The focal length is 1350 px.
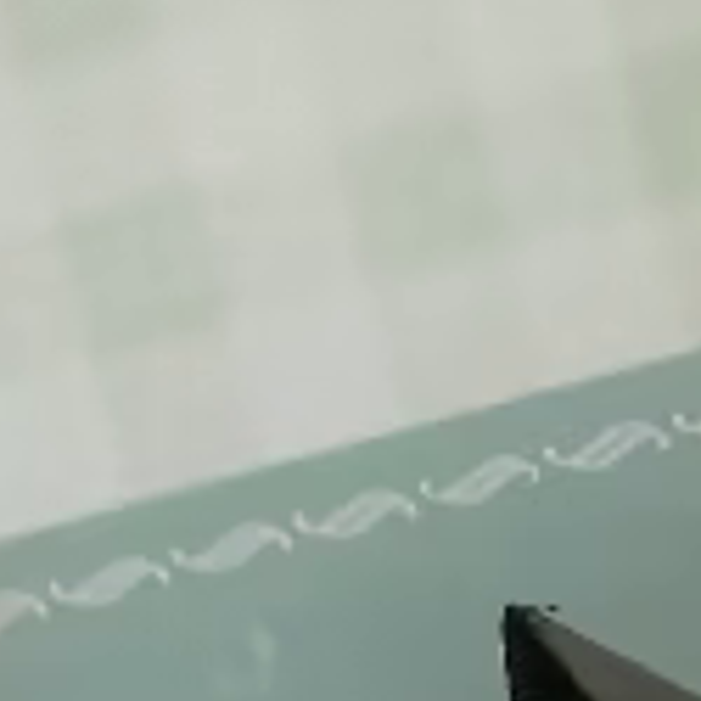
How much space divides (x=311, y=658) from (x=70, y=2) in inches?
7.44

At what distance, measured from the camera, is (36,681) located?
358 millimetres

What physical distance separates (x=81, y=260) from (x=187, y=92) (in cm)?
5.4

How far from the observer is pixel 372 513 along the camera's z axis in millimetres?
363

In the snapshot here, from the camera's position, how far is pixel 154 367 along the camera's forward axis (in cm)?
36.4

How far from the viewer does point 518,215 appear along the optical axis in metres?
0.366

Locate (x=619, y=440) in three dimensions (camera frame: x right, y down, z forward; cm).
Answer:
(7.1, 2.4, 36.3)

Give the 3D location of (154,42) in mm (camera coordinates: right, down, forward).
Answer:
(-53, -83, 367)

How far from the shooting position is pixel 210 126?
366 millimetres

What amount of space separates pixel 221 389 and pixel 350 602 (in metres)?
0.067

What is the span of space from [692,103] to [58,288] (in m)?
0.176

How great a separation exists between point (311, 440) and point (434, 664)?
6.9 centimetres

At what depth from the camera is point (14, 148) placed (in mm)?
365

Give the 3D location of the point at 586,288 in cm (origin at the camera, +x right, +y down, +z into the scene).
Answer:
(6.2, -1.6, 36.6)

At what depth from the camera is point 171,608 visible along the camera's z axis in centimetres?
36.0

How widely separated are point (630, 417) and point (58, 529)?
157mm

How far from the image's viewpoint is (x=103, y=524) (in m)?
0.361

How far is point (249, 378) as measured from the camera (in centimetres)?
36.4
